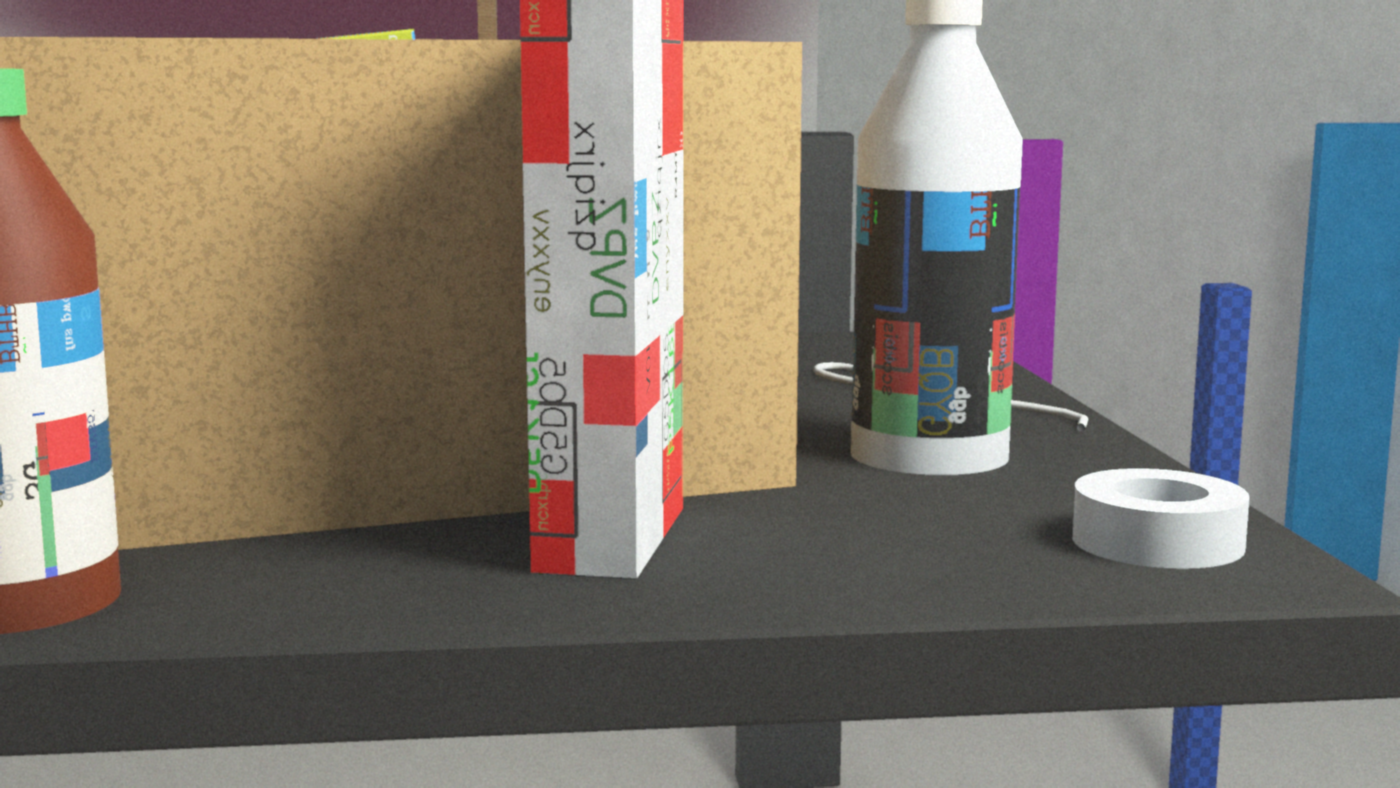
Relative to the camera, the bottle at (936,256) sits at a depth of 24.9 inches.
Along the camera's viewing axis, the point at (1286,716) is 102.6 inches out.
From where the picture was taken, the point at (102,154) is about 20.6 inches away.
